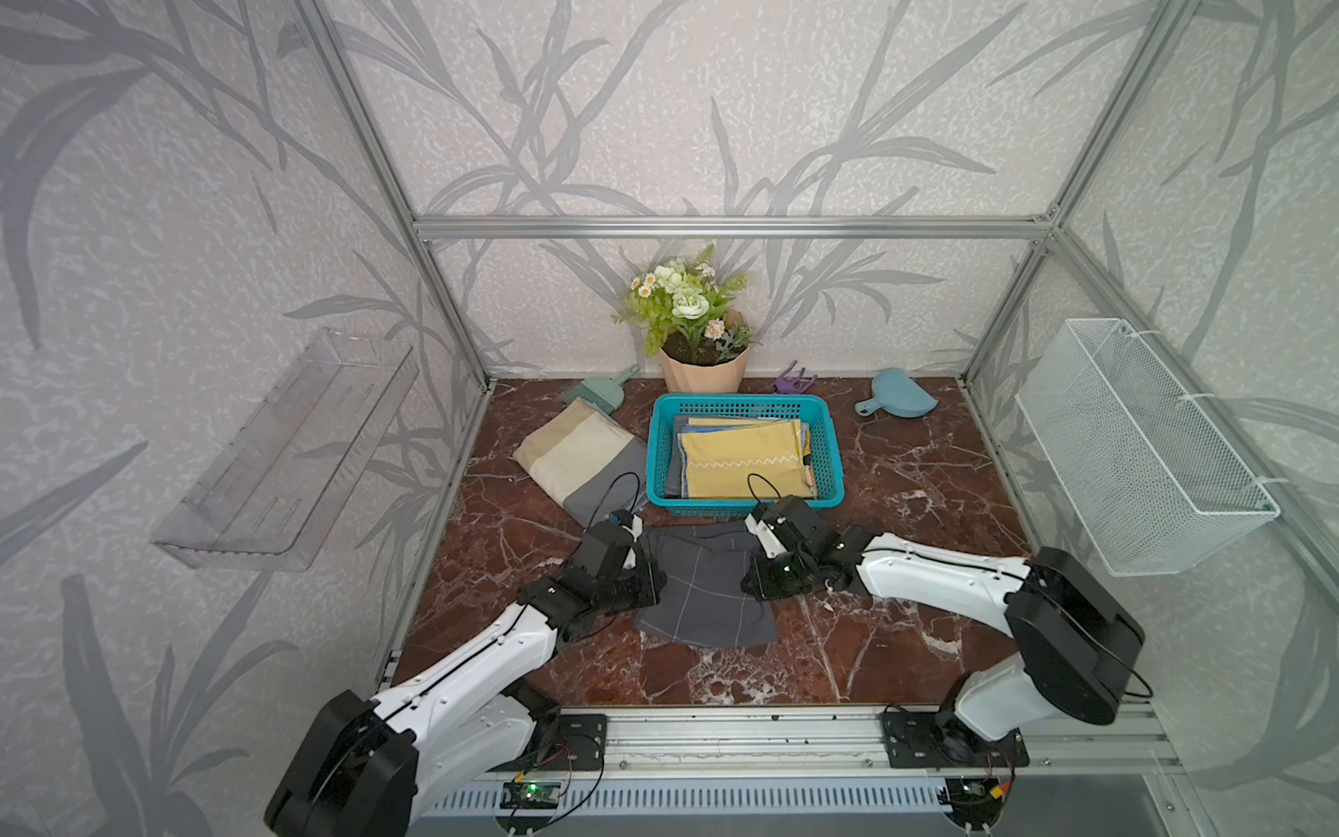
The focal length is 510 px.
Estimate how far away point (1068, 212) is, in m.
0.925
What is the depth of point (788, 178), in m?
0.922
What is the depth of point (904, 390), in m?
1.207
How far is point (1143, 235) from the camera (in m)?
0.797
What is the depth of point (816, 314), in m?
1.155
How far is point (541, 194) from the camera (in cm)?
93.4
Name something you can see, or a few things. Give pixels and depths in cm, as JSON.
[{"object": "artificial flowering plant", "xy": [681, 307], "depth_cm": 91.4}, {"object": "blue dustpan", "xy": [894, 391], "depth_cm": 120.2}]
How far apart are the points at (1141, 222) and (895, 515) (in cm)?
61.7
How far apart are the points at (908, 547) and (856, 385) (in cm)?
69.3
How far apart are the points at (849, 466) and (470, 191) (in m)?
0.901
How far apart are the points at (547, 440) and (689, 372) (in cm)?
33.4
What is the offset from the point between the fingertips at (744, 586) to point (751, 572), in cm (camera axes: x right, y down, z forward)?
0.8, -3.5, -3.6
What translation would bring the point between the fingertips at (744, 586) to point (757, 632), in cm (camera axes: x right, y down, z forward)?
1.7, 5.6, -5.0
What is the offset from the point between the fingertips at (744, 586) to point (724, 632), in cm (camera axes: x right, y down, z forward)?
-3.4, 6.0, -4.1
